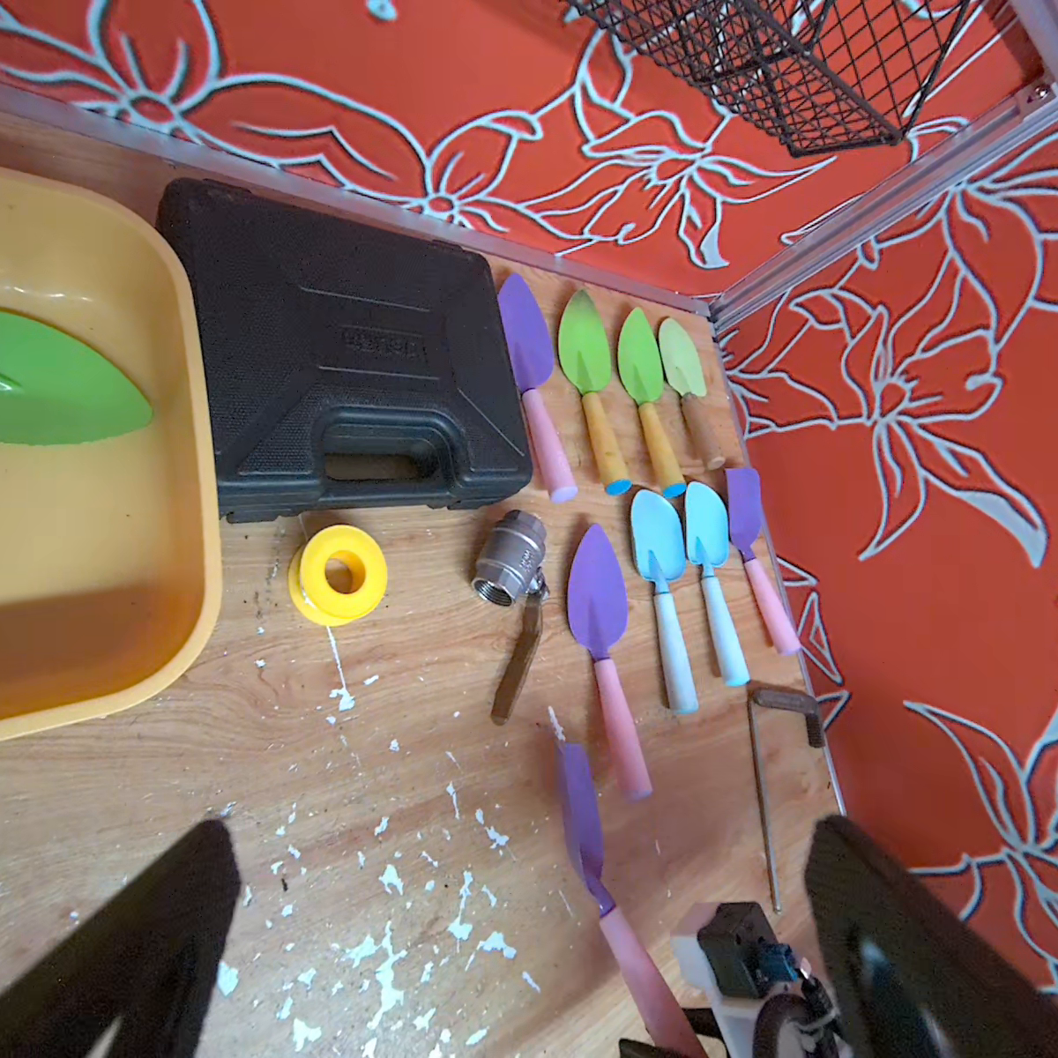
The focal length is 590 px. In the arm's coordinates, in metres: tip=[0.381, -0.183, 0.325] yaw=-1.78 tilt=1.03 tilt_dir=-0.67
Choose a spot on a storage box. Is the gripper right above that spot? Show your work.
Storage box: at (203, 513)
Where the gripper would land: (185, 806)
Gap right in the image ≈ -0.028 m, ignoring height (the point only appears right of the landing spot because of the viewpoint)
Gap up in the image ≈ 0.126 m
Image right, in the arm's axes = (cos(yaw), sin(yaw)) = (cos(-1.78), sin(-1.78)) = (-0.208, -0.978)
Image up, in the arm's axes = (-sin(yaw), cos(yaw)) = (0.978, -0.208)
Move = gap right × image right + gap up × image up = -0.028 × (-0.208, -0.978) + 0.126 × (0.978, -0.208) = (0.129, 0.001) m
Goal = tip + move = (0.381, -0.183) + (0.129, 0.001) = (0.510, -0.182) m
Length of the move = √(0.129² + 0.001²) = 0.129 m
Lined up (within 0.02 m)? 0.129 ≥ 0.02, so no
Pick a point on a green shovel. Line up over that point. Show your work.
Green shovel: at (27, 381)
Where the gripper would land: (185, 806)
Gap right in the image ≈ -0.117 m
Gap up in the image ≈ 0.198 m
Image right, in the arm's axes = (cos(yaw), sin(yaw)) = (cos(-1.78), sin(-1.78)) = (-0.208, -0.978)
Image up, in the arm's axes = (-sin(yaw), cos(yaw)) = (0.978, -0.208)
Move = gap right × image right + gap up × image up = -0.117 × (-0.208, -0.978) + 0.198 × (0.978, -0.208) = (0.218, 0.073) m
Goal = tip + move = (0.381, -0.183) + (0.218, 0.073) = (0.599, -0.110) m
Length of the move = √(0.218² + 0.073²) = 0.230 m
Lined up before the move (within 0.02 m)? 0.230 ≥ 0.02, so no
